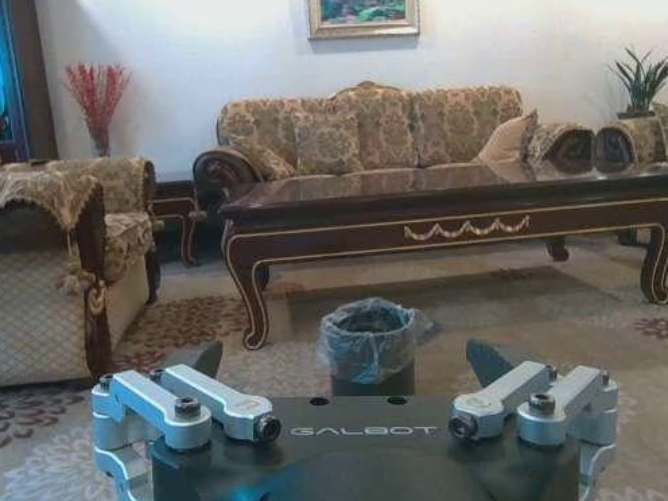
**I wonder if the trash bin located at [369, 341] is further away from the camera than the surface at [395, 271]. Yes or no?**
no

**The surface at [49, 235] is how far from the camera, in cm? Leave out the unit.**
138.2

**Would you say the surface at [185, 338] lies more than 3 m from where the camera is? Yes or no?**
no

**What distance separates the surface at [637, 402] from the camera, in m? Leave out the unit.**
1.381

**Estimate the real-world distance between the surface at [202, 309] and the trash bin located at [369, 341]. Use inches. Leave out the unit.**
50.8

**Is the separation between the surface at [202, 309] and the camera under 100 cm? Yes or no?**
no

